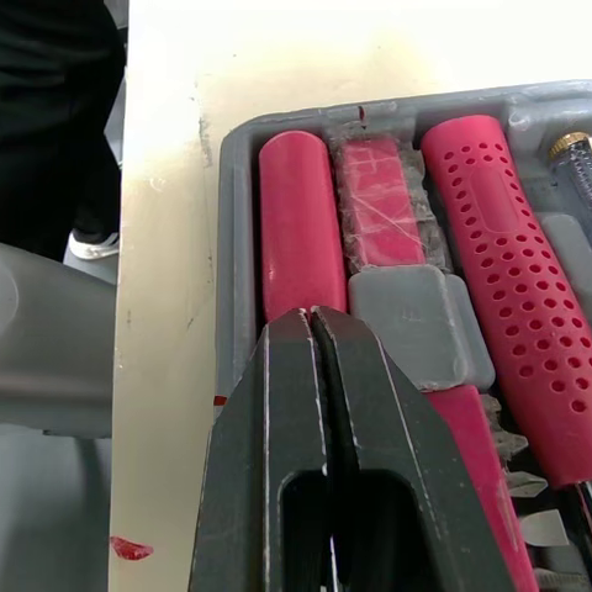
- If motion from the perforated red handle at <497, 247>'s position to the smooth red handle at <301, 210>'s position continued one more equal step, would it end up to the left or right of the smooth red handle at <301, 210>? Return JSON.
- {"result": "left"}
- Shifting my gaze from the smooth red handle at <301, 210> to the perforated red handle at <497, 247> in this shot, do my eyes move left or right? Return JSON.
- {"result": "right"}
